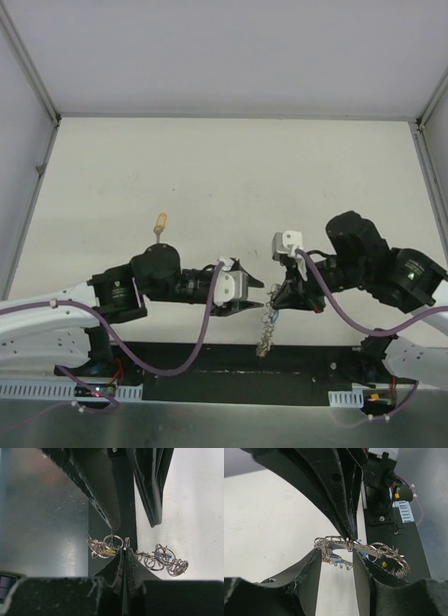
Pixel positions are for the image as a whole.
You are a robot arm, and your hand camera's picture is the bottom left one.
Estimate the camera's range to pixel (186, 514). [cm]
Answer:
33.0 cm
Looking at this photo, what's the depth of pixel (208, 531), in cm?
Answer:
30.9 cm
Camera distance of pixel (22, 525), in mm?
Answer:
479 mm
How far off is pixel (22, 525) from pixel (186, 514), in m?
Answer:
0.464 m
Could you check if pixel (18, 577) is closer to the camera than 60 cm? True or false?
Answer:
true
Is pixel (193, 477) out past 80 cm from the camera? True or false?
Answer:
false
